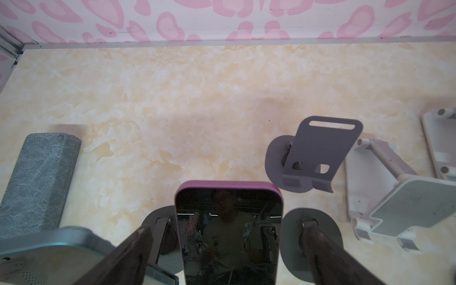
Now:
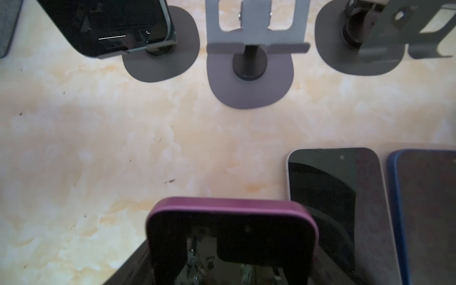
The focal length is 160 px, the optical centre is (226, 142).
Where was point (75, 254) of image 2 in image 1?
out of view
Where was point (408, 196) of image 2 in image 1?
out of view
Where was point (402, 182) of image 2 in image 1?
out of view
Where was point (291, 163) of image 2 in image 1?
out of view
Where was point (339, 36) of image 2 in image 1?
[296, 243]
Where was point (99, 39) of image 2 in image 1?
out of view
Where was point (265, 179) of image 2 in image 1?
out of view
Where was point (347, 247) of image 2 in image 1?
out of view
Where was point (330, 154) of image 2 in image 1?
out of view
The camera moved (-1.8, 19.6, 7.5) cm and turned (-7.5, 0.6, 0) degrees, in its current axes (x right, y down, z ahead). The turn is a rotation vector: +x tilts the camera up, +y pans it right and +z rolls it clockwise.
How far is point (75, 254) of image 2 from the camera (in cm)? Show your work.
In image 1: out of view, so can't triangulate
Depth ≈ 13.3 cm
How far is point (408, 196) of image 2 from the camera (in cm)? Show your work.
In image 1: out of view, so can't triangulate
Depth ≈ 11.8 cm
